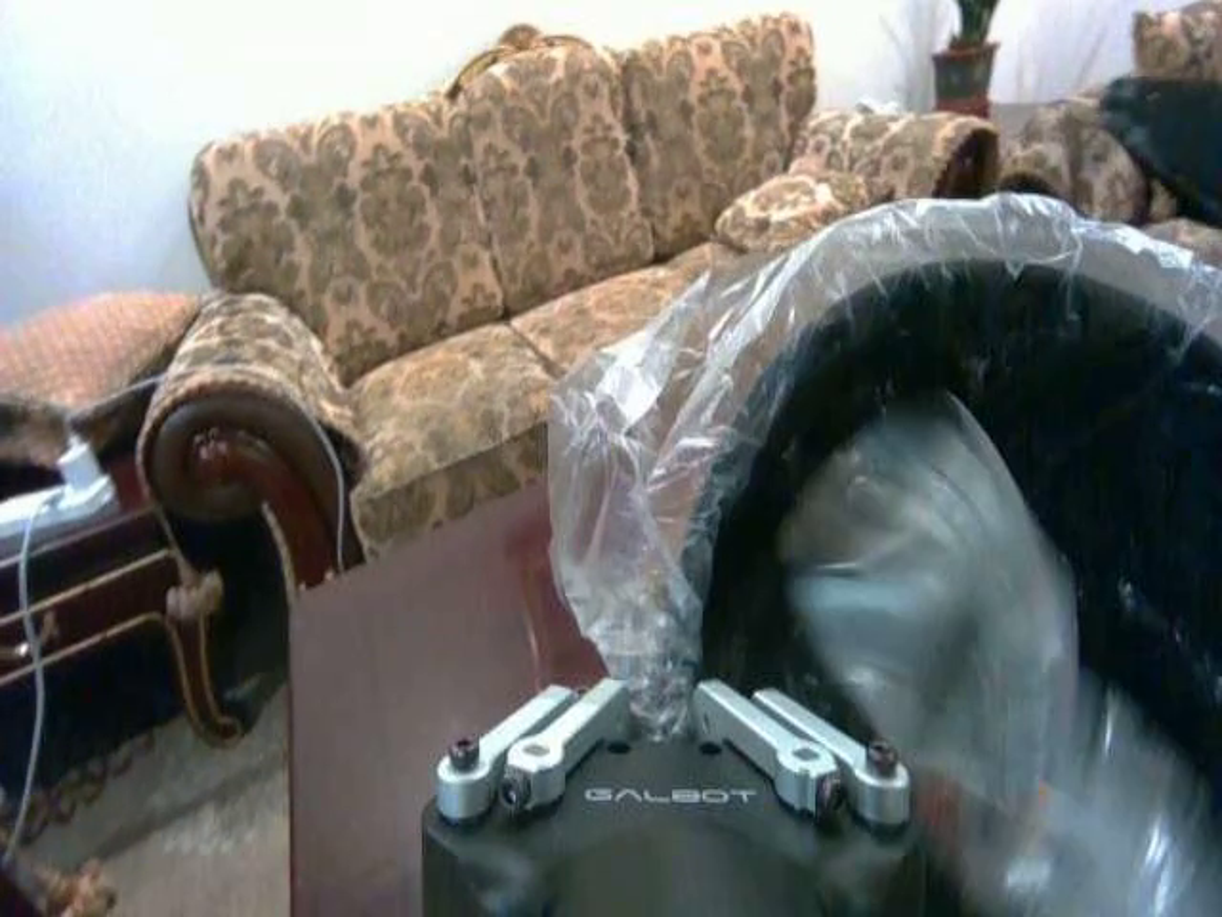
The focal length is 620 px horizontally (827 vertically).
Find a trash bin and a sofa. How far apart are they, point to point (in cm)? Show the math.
Trash bin: pixel (993, 497), depth ≈ 27.0 cm
Sofa: pixel (533, 247), depth ≈ 194.9 cm
Gap in the image plane ≈ 67.8 cm
Depth gap = 194.9 - 27.0 = 167.9 cm
Total distance = √(gap in the image plane² + depth gap²) = √(67.8² + 167.9²) = 181.1 cm
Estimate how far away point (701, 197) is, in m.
2.119
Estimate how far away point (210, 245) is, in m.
1.626
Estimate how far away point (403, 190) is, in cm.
178.8
